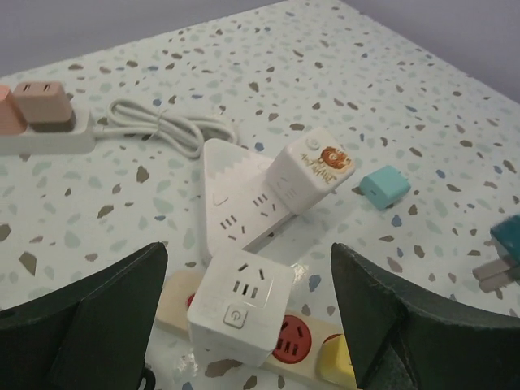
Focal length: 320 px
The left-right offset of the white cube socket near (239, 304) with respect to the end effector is 0.9 cm to the left.
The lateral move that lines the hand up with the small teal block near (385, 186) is 15.0 cm to the right.
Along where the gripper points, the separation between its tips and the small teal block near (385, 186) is 17.4 cm.
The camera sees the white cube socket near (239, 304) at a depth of 20.4 cm.
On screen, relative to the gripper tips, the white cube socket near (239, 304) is lower.
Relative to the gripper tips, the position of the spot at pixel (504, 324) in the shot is lower.
